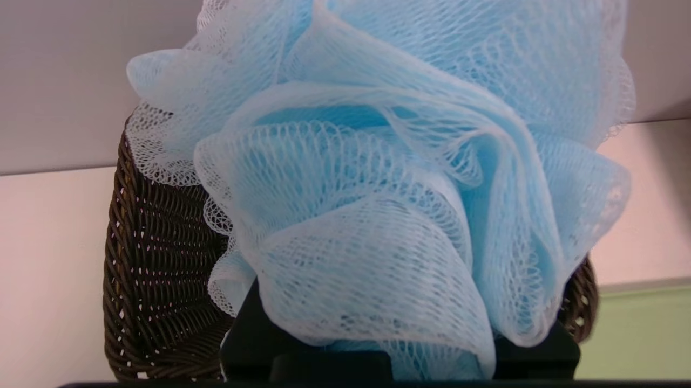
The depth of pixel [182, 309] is 25.3 cm.
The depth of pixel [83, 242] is 32.6 cm.
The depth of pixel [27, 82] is 24.0 cm.
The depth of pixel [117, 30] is 20.9 cm.
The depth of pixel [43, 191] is 34.5 cm.
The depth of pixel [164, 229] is 25.6 cm.
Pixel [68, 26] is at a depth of 20.2 cm.
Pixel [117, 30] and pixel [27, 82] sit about 9.1 cm from each other.
